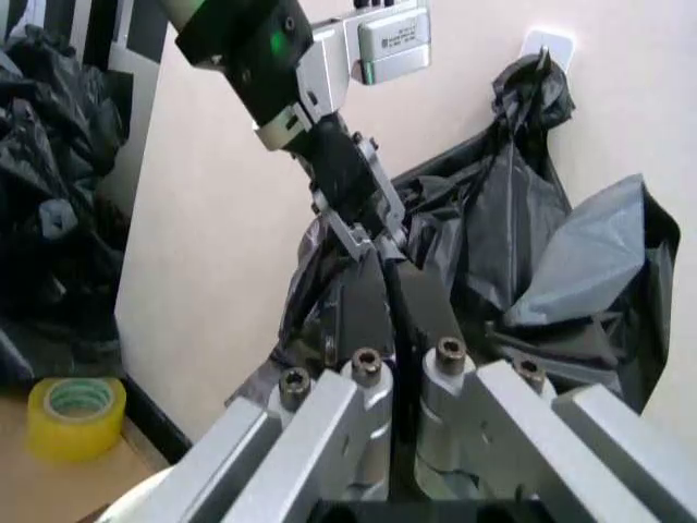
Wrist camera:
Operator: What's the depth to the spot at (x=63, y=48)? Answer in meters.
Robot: Approximately 0.80 m.
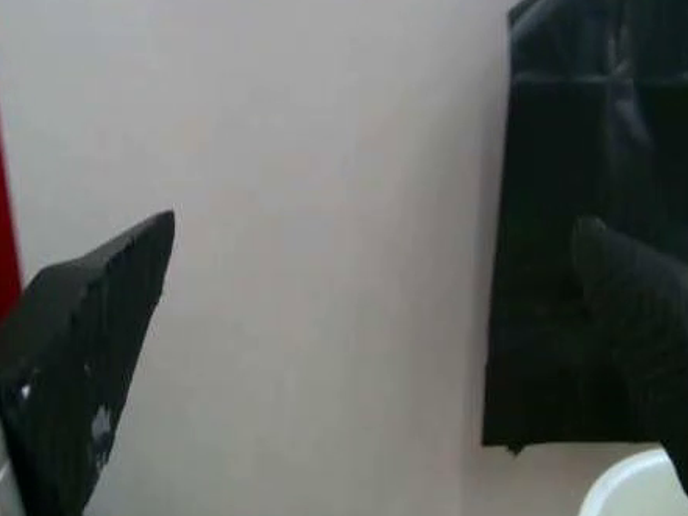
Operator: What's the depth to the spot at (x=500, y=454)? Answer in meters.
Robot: Approximately 0.56 m.
